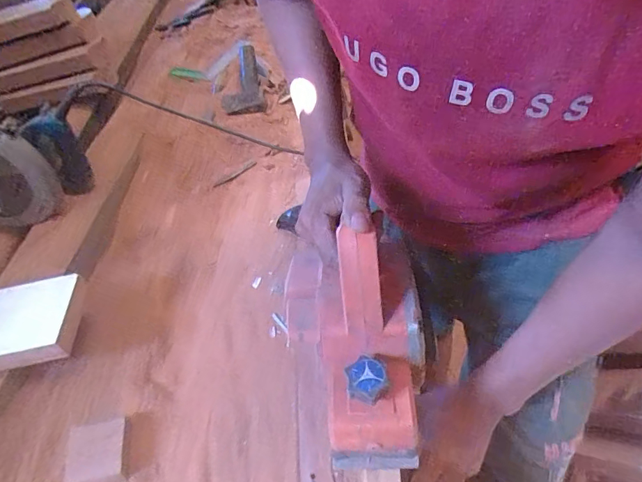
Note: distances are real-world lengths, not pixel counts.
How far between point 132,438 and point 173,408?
0.198 feet

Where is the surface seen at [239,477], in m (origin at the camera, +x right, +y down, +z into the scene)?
(-0.100, 0.291, 0.537)

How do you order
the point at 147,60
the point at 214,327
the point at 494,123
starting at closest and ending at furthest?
the point at 494,123, the point at 214,327, the point at 147,60

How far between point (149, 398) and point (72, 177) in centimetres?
49.6

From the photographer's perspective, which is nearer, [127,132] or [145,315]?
[145,315]

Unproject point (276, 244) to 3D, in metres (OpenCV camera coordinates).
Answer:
(-0.082, 0.006, 0.807)

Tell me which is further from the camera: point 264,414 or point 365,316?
point 264,414

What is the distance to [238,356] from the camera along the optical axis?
2.167ft

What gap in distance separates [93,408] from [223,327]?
0.211 m

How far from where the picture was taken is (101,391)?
2.075 ft

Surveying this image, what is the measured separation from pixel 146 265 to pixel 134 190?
0.731 feet

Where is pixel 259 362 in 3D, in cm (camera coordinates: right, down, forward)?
(-9.1, 17.9, 64.2)

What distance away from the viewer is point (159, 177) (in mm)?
997

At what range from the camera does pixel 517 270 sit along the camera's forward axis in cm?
51.5

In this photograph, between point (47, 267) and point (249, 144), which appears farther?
point (249, 144)

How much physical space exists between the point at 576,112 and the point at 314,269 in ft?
0.900

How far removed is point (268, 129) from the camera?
43.13 inches

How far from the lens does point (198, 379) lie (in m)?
0.641

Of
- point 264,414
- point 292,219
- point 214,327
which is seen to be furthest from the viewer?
point 292,219

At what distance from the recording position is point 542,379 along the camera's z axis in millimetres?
421

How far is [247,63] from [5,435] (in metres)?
1.050

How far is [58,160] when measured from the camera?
0.841 m

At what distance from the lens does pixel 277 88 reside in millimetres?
1230
